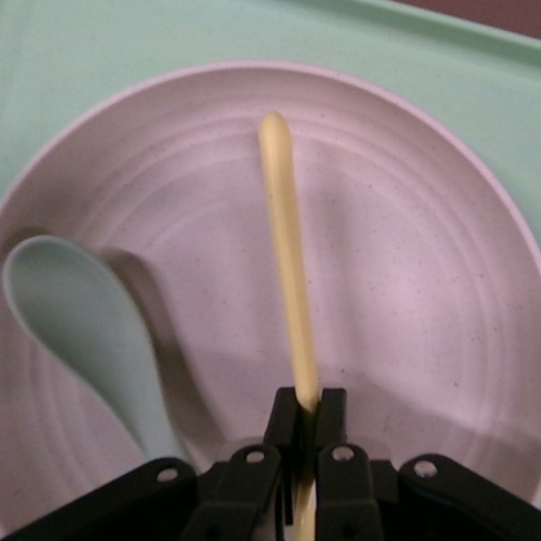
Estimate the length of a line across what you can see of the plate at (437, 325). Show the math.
Actual size ≈ 12.8 cm
Edges: (242, 61), (262, 431)
Size in pixels = √((262 - 242)² + (431 - 61)²) = 371 px
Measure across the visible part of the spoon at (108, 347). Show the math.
Actual size ≈ 2.9 cm
Edges: (80, 375), (140, 318)
Size in pixels = √((140 - 80)² + (375 - 318)²) = 83 px
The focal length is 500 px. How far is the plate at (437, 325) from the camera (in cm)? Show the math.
Distance from the camera = focal length × actual size / size in pixels = 500 × 12.8 / 371 = 17.3 cm
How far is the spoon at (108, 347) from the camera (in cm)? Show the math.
Distance from the camera = focal length × actual size / size in pixels = 500 × 2.9 / 83 = 17.5 cm
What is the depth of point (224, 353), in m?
0.18
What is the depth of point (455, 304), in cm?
17.7
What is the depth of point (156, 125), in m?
0.17
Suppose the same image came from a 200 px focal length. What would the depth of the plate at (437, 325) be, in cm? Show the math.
Distance from the camera = focal length × actual size / size in pixels = 200 × 12.8 / 371 = 6.9 cm
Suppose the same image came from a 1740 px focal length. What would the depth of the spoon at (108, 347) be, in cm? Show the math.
Distance from the camera = focal length × actual size / size in pixels = 1740 × 2.9 / 83 = 60.8 cm
